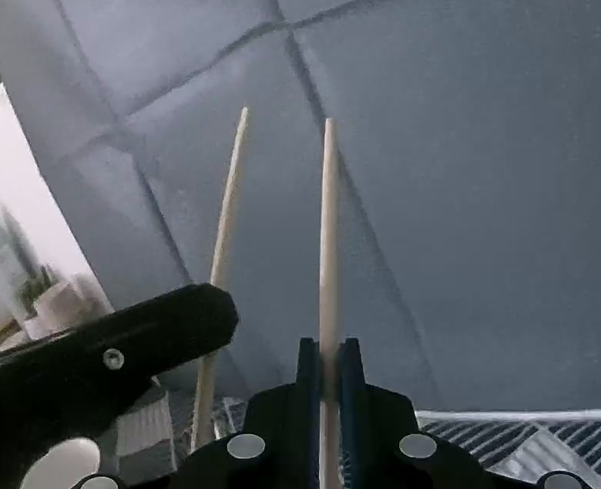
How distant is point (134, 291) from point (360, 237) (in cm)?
30.1

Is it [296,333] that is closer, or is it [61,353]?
[61,353]

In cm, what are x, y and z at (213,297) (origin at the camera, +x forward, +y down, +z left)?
(13.0, 1.5, 2.4)

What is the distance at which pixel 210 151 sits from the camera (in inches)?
13.52

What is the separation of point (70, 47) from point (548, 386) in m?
0.487

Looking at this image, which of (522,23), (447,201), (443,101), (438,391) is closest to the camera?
(522,23)

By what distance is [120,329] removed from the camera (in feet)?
0.367

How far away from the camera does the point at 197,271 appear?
0.426 meters

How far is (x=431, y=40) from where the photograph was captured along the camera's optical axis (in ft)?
0.740

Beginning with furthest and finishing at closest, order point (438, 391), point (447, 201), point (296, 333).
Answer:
point (296, 333) > point (438, 391) > point (447, 201)

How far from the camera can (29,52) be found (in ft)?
1.329

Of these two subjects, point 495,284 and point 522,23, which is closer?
point 522,23

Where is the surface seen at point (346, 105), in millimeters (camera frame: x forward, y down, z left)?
(270, -82, -27)

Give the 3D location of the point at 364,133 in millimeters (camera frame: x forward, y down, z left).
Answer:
(274, -65, -38)

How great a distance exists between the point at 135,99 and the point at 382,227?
22.3 centimetres

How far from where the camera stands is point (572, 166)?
220 mm

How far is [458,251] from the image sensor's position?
28.3 centimetres

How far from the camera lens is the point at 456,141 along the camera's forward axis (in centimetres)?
24.7

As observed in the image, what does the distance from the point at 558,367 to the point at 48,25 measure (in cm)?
52.1

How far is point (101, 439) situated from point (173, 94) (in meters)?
0.422

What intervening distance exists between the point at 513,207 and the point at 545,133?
48mm

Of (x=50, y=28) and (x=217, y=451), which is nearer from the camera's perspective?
(x=217, y=451)

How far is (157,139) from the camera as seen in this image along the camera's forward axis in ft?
1.205
